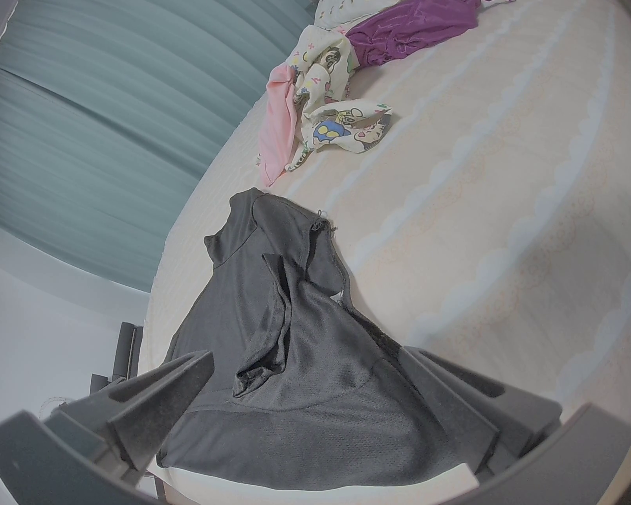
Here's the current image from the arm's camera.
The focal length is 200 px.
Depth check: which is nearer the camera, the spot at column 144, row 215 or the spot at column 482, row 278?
spot at column 482, row 278
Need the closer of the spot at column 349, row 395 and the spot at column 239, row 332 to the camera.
spot at column 349, row 395
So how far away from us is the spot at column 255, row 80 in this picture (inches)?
43.2
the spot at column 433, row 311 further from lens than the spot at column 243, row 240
no
